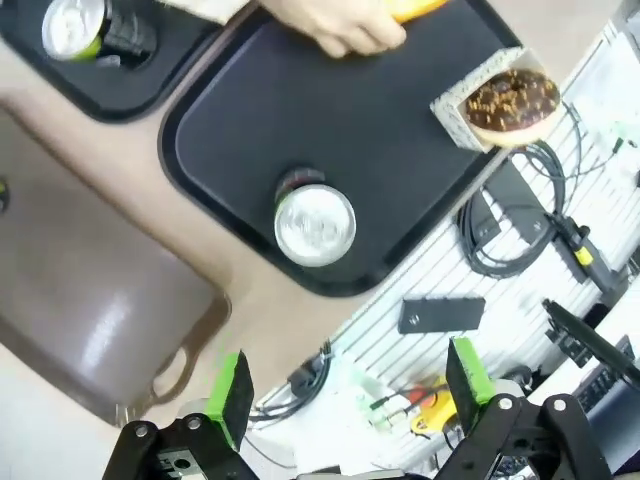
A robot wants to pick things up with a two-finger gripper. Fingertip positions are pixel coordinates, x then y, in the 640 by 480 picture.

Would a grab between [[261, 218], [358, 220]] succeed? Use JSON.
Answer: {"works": true}

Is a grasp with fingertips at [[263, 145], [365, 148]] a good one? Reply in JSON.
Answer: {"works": false, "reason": "misses"}

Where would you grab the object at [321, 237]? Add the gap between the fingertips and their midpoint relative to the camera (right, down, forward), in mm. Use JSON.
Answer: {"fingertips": [[262, 231], [360, 198]], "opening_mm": 73, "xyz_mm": [-6, -21, 254]}

